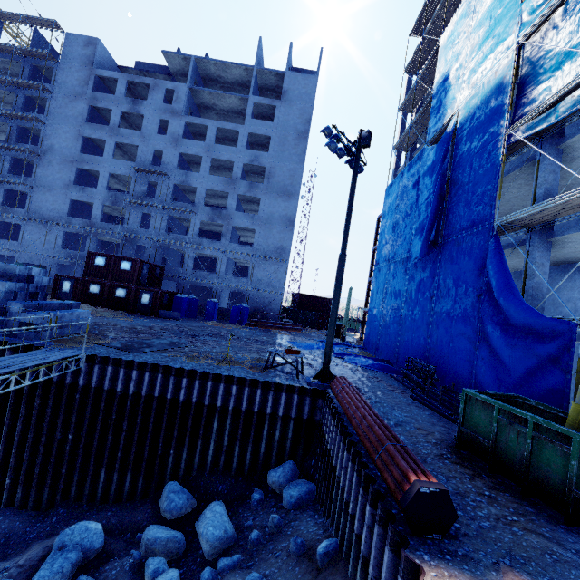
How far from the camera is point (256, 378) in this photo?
1213 centimetres

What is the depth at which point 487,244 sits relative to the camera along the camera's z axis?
12.5 m

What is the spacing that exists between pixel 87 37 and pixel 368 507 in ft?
179

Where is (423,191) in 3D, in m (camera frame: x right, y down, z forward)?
(8.82, -6.49, 19.14)

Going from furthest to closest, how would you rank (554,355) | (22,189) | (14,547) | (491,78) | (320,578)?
(22,189), (491,78), (14,547), (554,355), (320,578)

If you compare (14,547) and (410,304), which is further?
(410,304)

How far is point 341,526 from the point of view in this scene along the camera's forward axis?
6.98m

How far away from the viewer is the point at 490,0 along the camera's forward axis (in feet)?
50.1

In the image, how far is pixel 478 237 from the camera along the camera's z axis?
13.1 metres

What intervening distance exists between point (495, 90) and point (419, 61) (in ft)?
50.9

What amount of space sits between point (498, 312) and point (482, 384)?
2.92m

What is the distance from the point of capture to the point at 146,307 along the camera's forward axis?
27.3 metres

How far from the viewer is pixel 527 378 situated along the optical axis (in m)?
9.41

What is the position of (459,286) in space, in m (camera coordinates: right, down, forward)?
(8.20, -0.15, 13.99)

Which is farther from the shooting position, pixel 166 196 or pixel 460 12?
pixel 166 196

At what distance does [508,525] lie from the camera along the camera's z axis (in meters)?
5.07

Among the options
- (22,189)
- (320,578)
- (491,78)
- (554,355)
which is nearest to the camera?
(320,578)

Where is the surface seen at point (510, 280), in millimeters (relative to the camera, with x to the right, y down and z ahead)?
(8127, -350, 10680)

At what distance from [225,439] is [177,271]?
90.8 ft

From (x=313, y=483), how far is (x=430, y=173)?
18.5m

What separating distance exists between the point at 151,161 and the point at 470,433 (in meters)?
40.9

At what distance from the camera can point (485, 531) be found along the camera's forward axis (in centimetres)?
487

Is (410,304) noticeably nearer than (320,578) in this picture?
No
